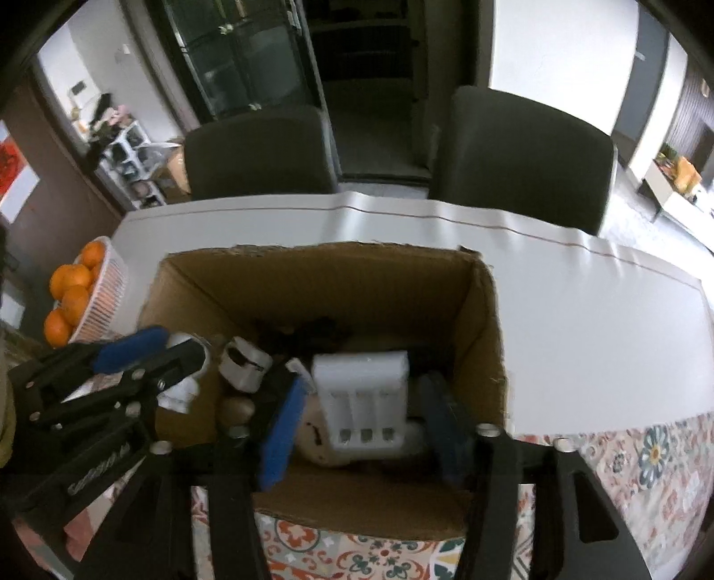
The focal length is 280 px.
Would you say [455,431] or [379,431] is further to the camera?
[379,431]

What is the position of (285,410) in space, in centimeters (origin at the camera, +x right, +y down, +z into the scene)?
(-2.7, 3.6, 9.0)

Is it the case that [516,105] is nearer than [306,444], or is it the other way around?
[306,444]

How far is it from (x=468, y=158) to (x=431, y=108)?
92.6 cm

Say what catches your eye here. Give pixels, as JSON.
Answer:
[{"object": "charger", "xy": [364, 396]}]

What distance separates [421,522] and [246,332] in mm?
261

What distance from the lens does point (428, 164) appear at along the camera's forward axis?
137.8 cm

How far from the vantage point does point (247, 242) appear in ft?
1.238

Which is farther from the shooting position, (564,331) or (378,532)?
(564,331)

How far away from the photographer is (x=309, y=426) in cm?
20.8

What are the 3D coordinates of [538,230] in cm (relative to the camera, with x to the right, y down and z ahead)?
(25.1, -10.9, 32.1)

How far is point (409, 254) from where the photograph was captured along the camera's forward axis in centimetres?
14.9

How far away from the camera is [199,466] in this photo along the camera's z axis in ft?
0.204

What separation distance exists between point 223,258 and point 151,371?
0.098 metres

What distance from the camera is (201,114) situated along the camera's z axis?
3.522 ft

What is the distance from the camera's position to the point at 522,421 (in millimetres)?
228

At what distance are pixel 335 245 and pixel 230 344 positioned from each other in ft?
0.548

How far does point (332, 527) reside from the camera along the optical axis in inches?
3.60
